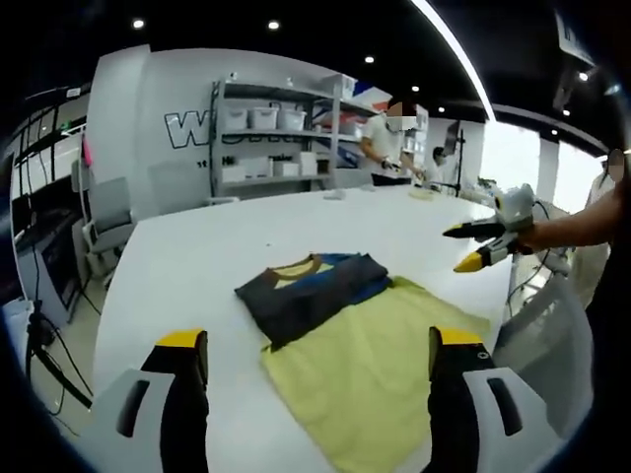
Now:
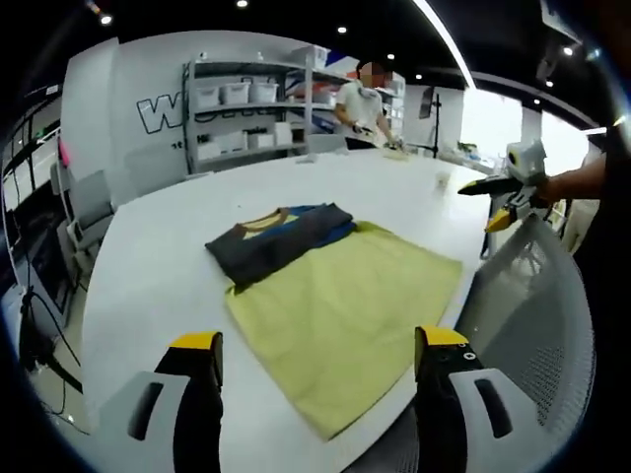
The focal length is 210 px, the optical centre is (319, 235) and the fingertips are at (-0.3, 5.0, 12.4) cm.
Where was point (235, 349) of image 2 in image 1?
[273, 408]
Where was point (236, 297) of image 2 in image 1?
[272, 355]
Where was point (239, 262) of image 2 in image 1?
[272, 314]
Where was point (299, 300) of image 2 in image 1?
[335, 360]
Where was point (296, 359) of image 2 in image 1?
[335, 420]
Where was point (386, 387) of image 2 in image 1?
[416, 444]
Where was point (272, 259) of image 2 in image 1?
[308, 315]
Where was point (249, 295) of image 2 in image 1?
[286, 353]
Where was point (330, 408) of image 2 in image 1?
[365, 464]
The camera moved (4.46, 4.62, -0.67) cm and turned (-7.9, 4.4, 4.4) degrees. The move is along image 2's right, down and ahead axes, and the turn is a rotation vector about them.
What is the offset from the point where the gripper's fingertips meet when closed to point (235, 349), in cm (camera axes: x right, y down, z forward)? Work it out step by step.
Match in image 1: (273, 408)
Lens distortion: too large to triangulate
Depth ≈ 20.9 cm
Right of the camera ≈ -10.1 cm
Down from the camera ≈ 13.6 cm
From the fingertips = (right, down, depth) - fingertips = (-10.1, 13.6, 20.9) - (-0.3, 5.0, 12.4) = (-9.8, 8.6, 8.5) cm
Is that point where the fingertips would close? no
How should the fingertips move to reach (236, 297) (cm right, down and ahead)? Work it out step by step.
Match in image 1: (272, 355)
Lens distortion: too large to triangulate
Depth ≈ 27.8 cm
Right of the camera ≈ -12.1 cm
Down from the camera ≈ 9.0 cm
From the fingertips = (right, down, depth) - fingertips = (-12.1, 9.0, 27.8) - (-0.3, 5.0, 12.4) = (-11.8, 4.0, 15.4) cm
Is that point where the fingertips would close? no
